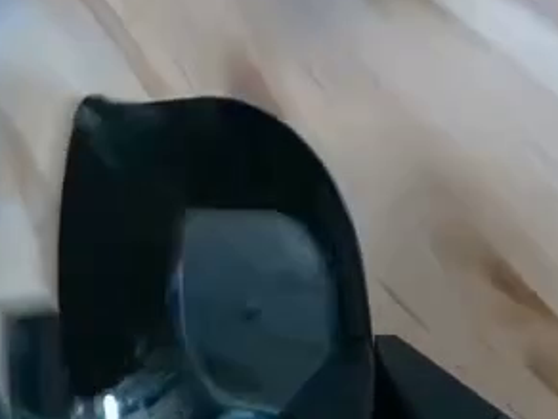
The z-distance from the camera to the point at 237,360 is 14 cm.
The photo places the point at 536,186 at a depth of 13 cm.
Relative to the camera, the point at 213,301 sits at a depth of 14 cm.
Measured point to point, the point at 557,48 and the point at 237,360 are 10 cm apart.
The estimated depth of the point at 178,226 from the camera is 15 cm.
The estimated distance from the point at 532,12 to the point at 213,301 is 9 cm.
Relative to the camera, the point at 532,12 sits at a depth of 13 cm.
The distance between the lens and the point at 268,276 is 13 cm.
